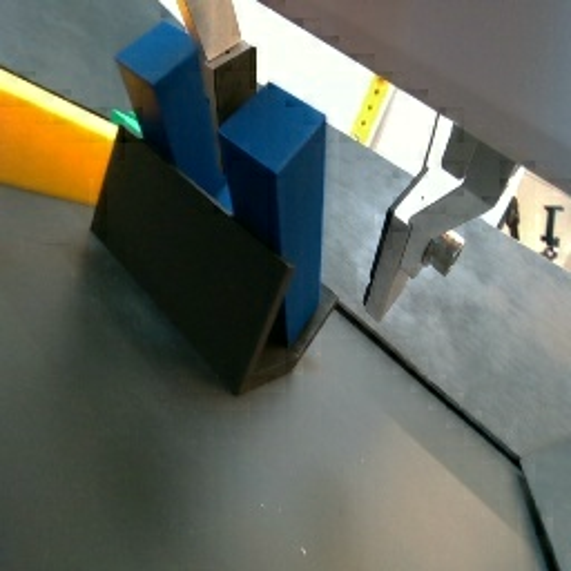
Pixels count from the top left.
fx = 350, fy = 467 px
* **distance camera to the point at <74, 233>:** 185 millimetres
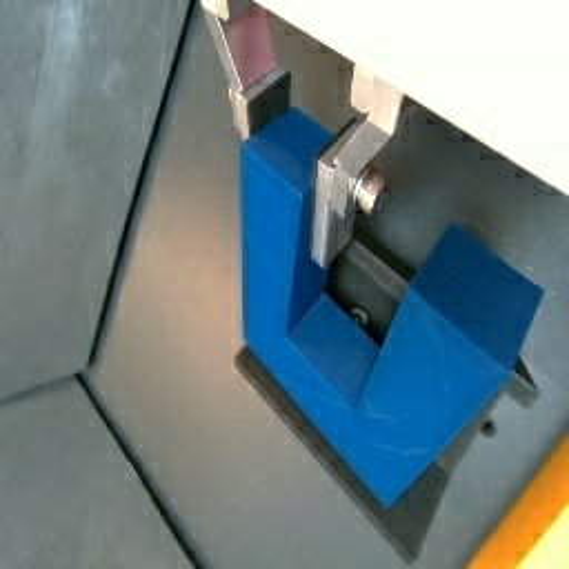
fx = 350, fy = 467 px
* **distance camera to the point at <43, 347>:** 312 millimetres
